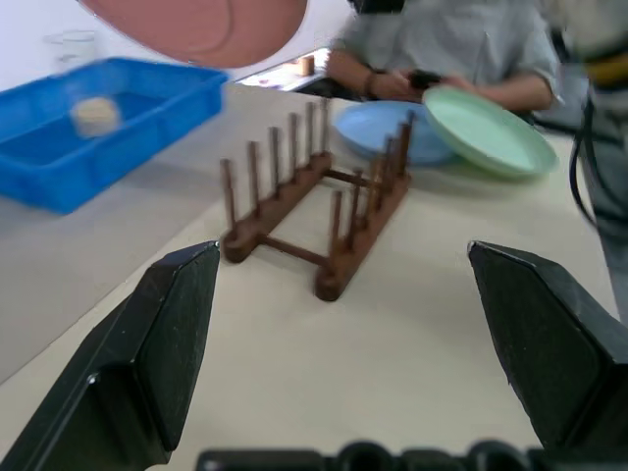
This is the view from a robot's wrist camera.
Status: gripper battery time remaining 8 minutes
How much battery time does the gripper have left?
The gripper has 8 minutes of battery time left.
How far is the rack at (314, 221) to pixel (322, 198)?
They're about 0.04 m apart.
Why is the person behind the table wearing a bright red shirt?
The shirt isn't bright red; it's a greyish colour.
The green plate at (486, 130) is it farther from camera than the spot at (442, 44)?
No
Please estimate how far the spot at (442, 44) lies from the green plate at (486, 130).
Around 0.48 m.
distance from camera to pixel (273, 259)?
Roughly 0.36 m.
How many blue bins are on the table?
Just one.
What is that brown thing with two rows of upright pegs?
It's a rack that looks made for holding dishes.
